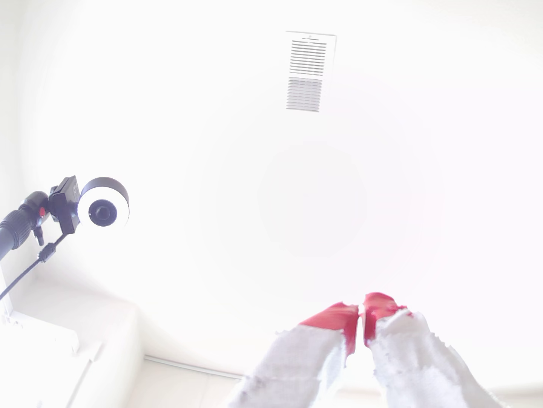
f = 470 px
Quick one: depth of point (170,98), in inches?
28.8 inches
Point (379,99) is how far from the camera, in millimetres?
677 millimetres
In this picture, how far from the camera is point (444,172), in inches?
27.7 inches
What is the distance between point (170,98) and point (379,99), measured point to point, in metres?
0.335 metres
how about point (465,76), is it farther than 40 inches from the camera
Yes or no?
no
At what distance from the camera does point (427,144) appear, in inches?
27.2 inches
